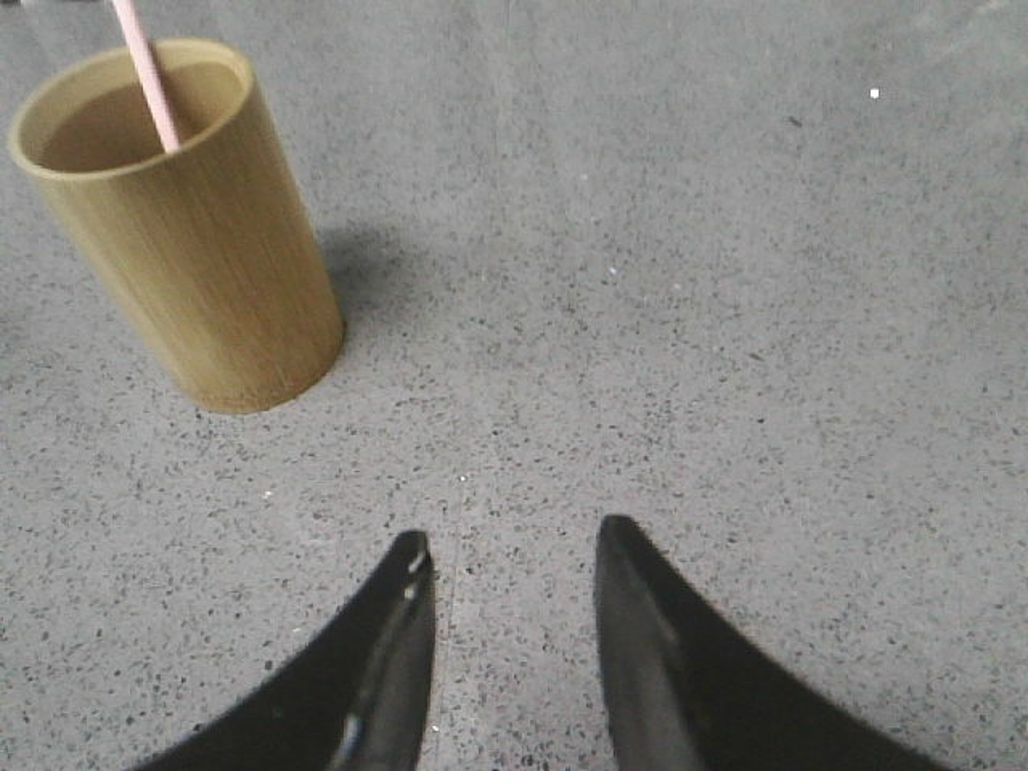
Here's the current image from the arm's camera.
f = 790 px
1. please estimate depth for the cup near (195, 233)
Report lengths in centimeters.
26.4 cm
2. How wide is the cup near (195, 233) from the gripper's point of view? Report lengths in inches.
3.0 in
